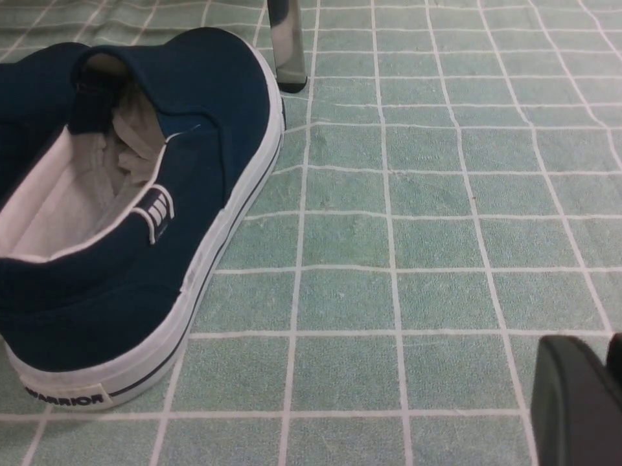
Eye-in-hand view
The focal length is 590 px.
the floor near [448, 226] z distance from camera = 33.6cm
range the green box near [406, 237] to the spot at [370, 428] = green box not visible
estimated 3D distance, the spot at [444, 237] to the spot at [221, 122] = 14.1cm
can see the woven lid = nope
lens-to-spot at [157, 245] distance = 25.7cm
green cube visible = nope
